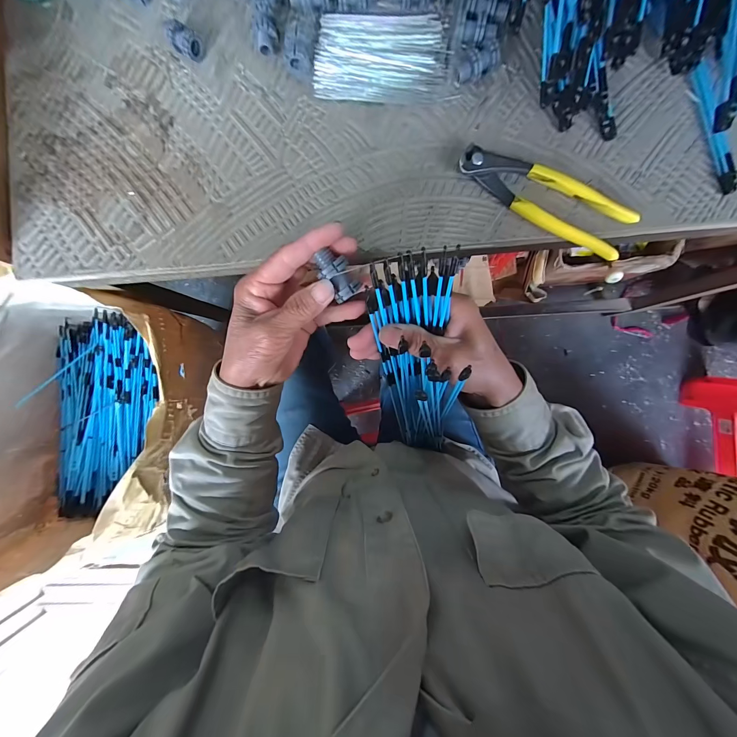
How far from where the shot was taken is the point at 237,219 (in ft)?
1.027

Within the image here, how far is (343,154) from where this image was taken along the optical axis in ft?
1.014

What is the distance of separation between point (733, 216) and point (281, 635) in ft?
1.588

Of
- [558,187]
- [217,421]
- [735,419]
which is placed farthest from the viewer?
[735,419]

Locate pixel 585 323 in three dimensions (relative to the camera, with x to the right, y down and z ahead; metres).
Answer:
(0.683, -0.141, 0.983)

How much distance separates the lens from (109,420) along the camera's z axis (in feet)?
1.681

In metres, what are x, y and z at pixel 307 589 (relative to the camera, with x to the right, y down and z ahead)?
(-0.035, 0.129, 0.182)

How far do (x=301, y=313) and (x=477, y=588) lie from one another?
20.1 centimetres

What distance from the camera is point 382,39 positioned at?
30.5 cm

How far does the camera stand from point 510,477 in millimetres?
304

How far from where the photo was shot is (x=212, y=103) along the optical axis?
1.034ft

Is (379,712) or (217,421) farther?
(217,421)

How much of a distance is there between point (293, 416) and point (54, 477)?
18.41 inches

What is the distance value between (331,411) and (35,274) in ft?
1.310

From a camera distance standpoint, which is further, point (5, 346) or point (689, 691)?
point (5, 346)

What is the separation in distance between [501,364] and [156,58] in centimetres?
45.3

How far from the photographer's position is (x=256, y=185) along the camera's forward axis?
31.3 centimetres

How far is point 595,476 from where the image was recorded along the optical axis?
28.7cm

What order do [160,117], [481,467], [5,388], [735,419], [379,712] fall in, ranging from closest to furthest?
[379,712], [160,117], [481,467], [5,388], [735,419]

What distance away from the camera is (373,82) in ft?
1.004

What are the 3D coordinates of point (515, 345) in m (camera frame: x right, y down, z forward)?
(0.471, -0.074, 1.005)

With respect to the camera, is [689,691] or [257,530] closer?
[689,691]

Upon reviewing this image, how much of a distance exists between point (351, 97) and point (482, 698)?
1.457 feet
